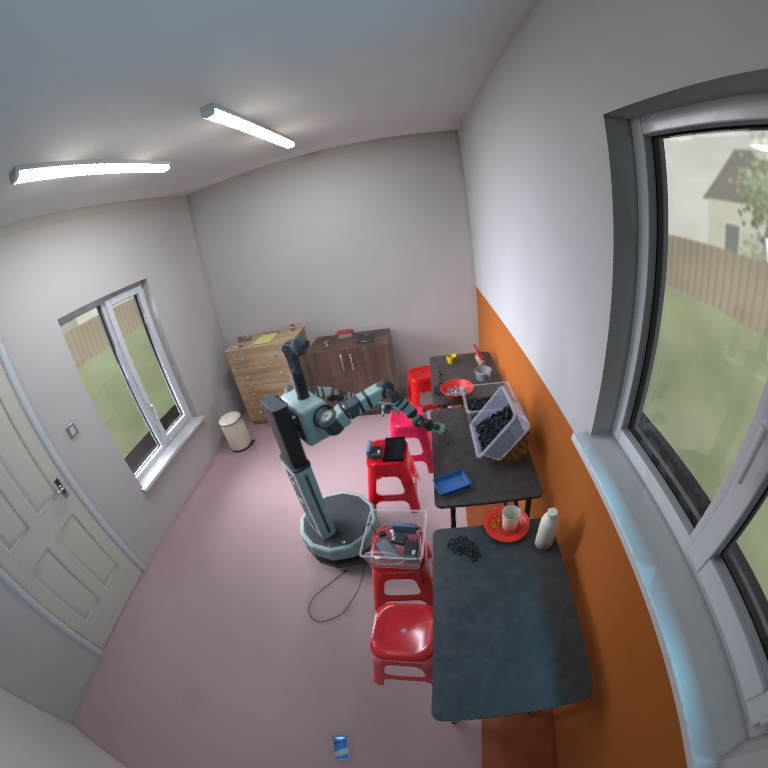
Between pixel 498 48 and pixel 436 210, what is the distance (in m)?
1.984

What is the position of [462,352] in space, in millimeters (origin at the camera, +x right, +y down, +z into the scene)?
(835, -335, 3541)

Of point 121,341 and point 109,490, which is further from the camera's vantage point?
point 121,341

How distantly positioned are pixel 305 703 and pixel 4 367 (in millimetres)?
2534

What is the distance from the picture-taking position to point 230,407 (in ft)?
12.167

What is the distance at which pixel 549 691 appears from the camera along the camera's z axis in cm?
64.8

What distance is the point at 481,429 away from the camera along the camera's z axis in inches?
68.93

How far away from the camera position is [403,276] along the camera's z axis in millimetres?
3201

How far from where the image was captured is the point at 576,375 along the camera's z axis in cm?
108.0

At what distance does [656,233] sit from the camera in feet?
2.014

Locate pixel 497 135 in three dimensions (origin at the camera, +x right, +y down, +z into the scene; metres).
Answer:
(0.612, -1.341, 1.422)

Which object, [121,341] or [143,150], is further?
[121,341]

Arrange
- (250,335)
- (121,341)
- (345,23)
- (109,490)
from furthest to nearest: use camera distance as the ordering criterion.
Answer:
(250,335) → (121,341) → (109,490) → (345,23)

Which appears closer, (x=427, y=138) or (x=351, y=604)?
(x=351, y=604)

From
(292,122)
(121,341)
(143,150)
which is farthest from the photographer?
(121,341)

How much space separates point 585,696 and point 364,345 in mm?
2997

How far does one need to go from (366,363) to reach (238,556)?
2.046 m

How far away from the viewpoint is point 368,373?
3279 mm

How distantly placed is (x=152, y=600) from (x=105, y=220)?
9.691 ft

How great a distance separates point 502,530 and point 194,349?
3.210m

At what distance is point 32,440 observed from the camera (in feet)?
4.142

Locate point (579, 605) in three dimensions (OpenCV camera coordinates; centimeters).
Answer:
(75.2, 85.3, 96.2)

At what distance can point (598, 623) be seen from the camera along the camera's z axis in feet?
2.562
